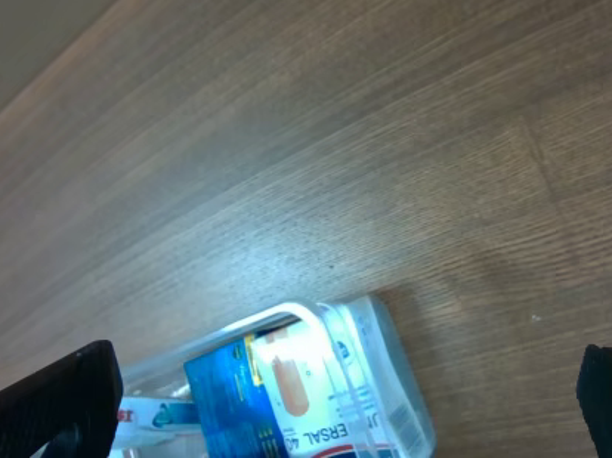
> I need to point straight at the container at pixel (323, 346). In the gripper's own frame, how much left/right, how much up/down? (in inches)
Move 1.0 in left and 5.3 in down.
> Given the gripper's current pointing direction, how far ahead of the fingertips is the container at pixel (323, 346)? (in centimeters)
Roughly 15.3 cm ahead of the tips.
